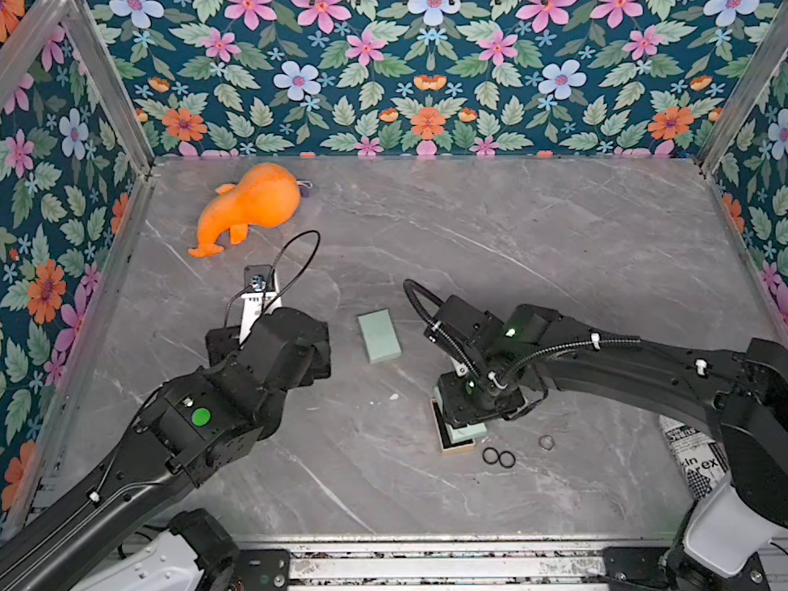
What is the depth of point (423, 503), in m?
0.818
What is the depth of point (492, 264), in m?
1.070
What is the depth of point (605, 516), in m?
0.809
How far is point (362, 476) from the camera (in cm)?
84.4
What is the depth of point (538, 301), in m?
1.021
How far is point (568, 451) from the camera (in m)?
0.861
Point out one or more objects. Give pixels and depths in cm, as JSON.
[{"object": "aluminium base rail", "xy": [468, 577], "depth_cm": 76.6}]
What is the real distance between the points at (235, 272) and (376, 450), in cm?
40.6
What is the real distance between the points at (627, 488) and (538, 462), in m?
0.126
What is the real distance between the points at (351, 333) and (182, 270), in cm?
33.5
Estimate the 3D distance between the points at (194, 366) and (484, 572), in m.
0.525
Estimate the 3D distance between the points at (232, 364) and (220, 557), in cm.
25.5
